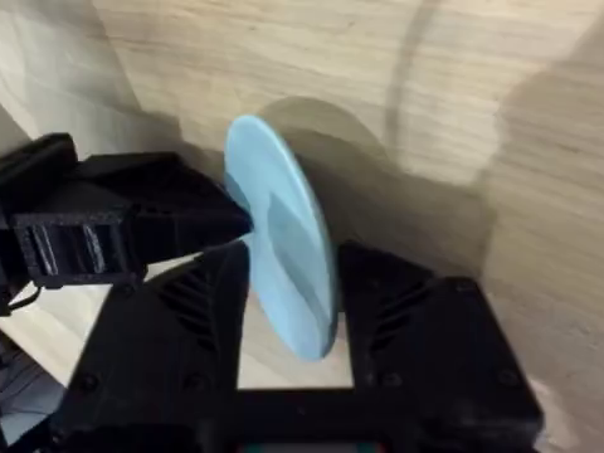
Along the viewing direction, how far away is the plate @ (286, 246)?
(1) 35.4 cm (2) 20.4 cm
(2) 20.4 cm
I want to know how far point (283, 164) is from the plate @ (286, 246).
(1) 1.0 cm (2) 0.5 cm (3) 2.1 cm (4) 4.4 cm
(4) 4.4 cm
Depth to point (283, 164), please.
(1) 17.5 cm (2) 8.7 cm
(1) 17.5 cm
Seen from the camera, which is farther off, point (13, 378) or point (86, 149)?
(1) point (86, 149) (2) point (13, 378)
(2) point (13, 378)
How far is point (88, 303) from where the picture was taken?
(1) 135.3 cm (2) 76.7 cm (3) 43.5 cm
(3) 43.5 cm
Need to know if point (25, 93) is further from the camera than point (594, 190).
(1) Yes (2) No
(1) Yes
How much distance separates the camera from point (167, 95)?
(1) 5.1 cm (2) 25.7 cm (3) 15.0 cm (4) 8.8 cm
(2) 25.7 cm
